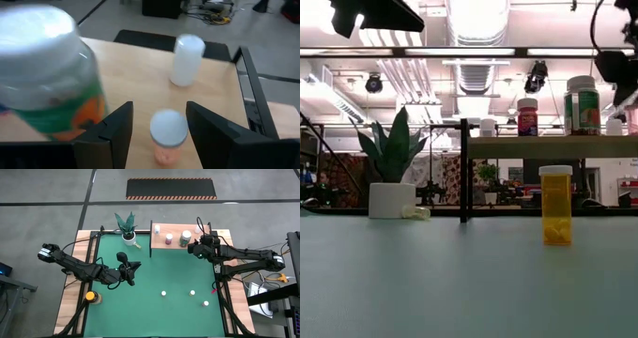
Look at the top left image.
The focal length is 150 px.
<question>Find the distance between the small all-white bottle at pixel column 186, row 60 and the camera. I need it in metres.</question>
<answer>0.177 metres</answer>
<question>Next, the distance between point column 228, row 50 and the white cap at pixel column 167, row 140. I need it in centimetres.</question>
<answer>217.4 centimetres</answer>
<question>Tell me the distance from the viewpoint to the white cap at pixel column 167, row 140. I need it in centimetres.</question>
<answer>10.5 centimetres</answer>
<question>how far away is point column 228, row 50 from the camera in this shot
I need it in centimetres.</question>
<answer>196.4 centimetres</answer>
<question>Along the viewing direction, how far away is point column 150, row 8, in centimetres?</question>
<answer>237.9 centimetres</answer>
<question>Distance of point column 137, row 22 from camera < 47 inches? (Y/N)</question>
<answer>N</answer>
